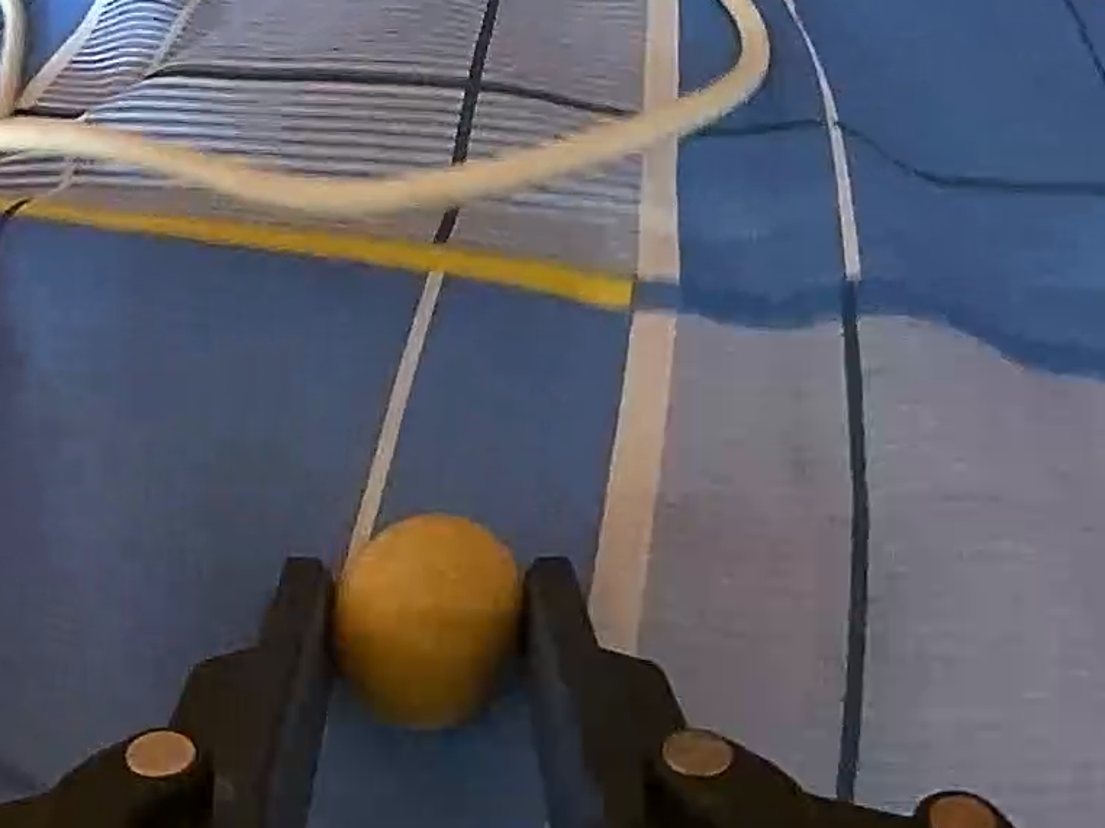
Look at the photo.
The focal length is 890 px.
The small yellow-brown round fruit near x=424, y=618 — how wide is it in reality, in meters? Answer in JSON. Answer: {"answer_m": 0.023}
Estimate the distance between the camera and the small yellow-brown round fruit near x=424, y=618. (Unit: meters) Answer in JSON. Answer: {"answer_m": 0.106}
